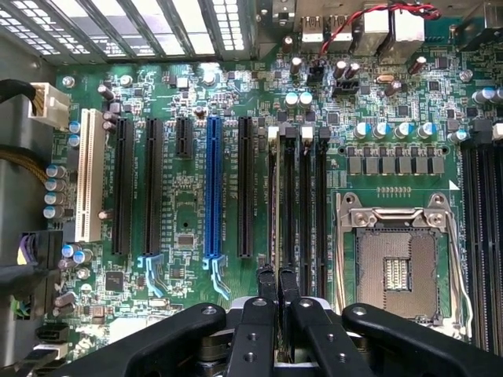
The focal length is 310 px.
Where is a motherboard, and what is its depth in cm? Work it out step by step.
Position in the image: (214, 172)
Endpoints: (50, 198), (462, 180)
Apparent size = √((462 - 50)² + (198 - 180)²) = 412 px
Physical size ≈ 26.9 cm
Depth = focal length × physical size / apparent size = 310 × 26.9 / 412 = 20.2 cm
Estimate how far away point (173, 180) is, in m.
0.21
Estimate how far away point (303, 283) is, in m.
0.19
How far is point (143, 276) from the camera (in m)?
0.20
